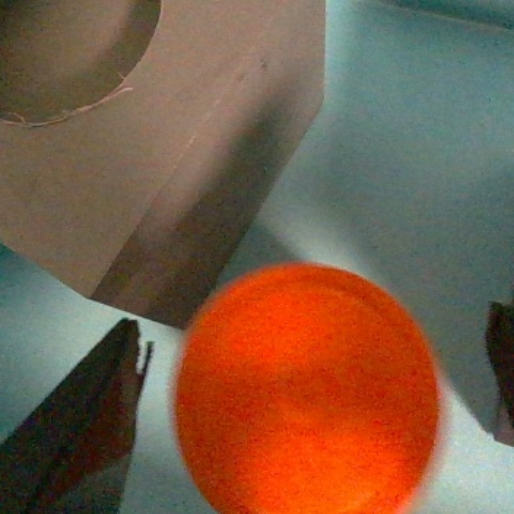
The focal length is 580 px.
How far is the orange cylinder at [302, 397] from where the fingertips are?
roughly 0.013 m
